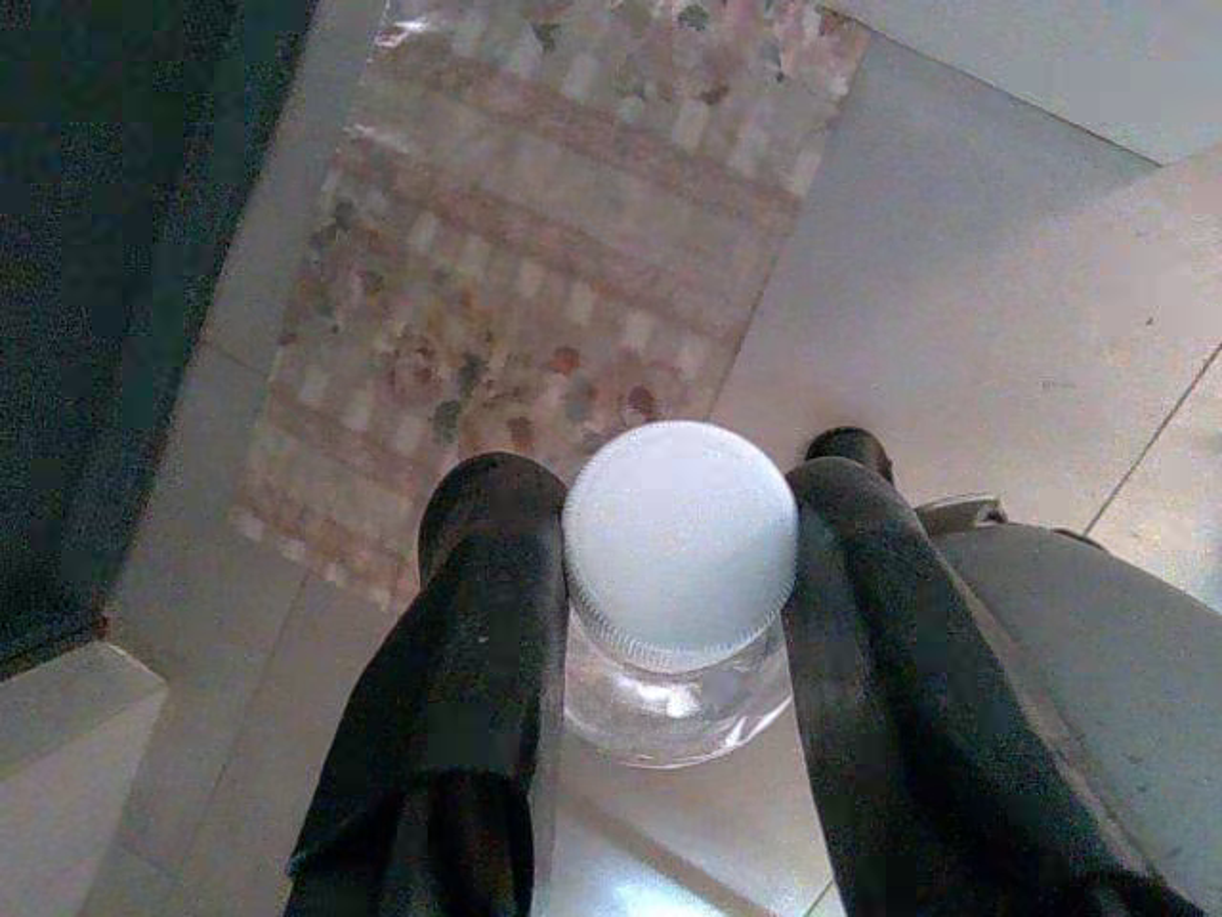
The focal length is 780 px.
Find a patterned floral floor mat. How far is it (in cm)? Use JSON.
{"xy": [552, 247], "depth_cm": 66.9}
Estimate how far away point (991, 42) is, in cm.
53.3
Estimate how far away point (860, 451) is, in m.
0.62
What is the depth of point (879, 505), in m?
0.08
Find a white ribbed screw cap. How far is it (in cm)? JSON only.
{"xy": [680, 545], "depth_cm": 8.8}
